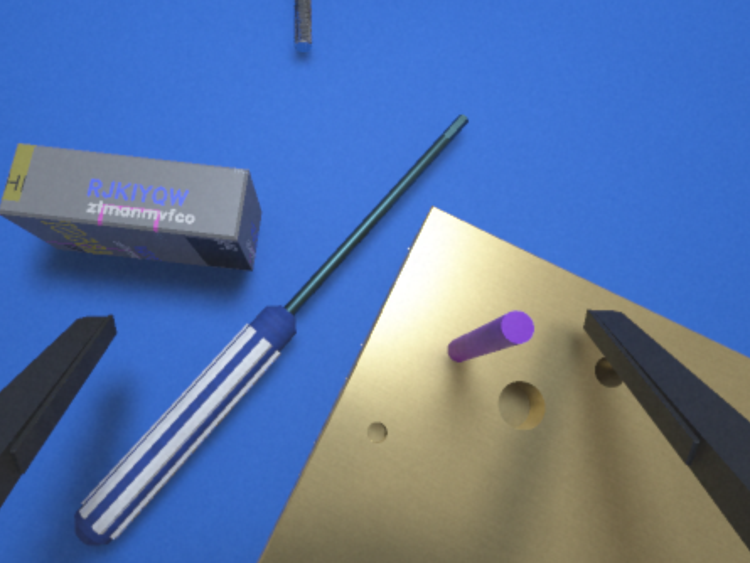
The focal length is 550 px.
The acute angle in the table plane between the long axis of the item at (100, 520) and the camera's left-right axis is 50°.
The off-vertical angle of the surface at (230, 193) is 90°.
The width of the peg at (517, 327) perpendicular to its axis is 0.6 centimetres.
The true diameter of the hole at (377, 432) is 0.5 centimetres.
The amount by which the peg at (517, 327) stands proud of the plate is 4.1 centimetres.
